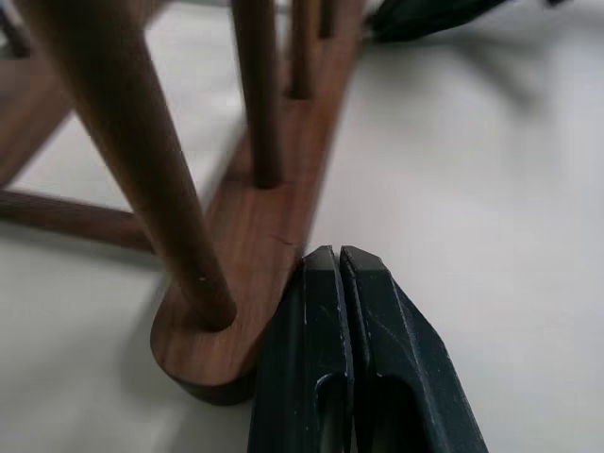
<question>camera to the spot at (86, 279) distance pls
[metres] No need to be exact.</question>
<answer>0.10</answer>
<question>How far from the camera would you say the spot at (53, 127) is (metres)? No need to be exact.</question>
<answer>0.13</answer>
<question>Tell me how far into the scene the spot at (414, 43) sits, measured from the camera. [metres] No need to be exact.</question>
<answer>0.17</answer>
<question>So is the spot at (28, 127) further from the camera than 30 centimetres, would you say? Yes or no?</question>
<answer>No.</answer>
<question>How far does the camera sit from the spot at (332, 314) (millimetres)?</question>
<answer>68</answer>
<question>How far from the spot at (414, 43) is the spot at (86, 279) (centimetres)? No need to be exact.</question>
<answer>17</answer>
